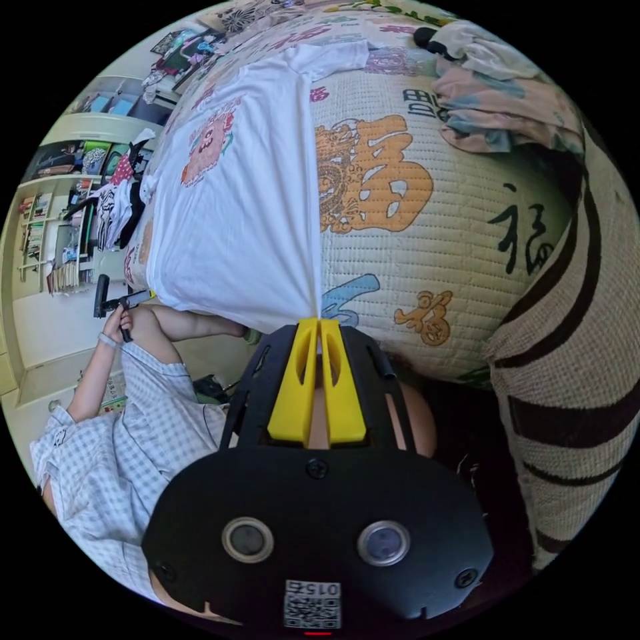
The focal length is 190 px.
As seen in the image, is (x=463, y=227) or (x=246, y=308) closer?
(x=463, y=227)

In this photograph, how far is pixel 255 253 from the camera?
0.745 ft

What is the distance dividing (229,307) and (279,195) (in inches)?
7.57

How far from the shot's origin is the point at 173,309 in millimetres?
452

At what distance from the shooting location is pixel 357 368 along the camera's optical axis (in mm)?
82

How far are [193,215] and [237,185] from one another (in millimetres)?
136

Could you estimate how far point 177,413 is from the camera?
26.5 cm

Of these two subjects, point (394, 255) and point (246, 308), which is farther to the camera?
point (246, 308)

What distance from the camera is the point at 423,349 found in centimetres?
17.4

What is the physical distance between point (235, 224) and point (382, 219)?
204 mm

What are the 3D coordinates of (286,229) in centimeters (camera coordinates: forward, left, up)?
(20.2, 4.1, 11.3)

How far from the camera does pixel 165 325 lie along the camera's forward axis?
42.3cm

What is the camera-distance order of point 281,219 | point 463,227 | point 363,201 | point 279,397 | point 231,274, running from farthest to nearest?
point 231,274 > point 281,219 > point 363,201 > point 463,227 > point 279,397

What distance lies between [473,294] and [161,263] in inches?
23.94

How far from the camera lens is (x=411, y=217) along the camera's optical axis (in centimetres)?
14.9

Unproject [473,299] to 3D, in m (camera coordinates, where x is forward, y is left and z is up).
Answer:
(0.140, -0.142, 0.024)

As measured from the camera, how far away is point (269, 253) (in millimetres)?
219

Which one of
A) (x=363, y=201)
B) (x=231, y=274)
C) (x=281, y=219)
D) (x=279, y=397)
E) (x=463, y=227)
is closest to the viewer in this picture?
(x=279, y=397)

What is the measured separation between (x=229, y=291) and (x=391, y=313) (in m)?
0.24

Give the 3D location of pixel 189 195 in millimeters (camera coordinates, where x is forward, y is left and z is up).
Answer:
(279, 276, 273)

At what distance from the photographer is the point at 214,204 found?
249 millimetres

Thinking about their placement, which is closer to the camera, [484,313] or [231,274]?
[484,313]

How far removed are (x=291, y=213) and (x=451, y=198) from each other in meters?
0.17
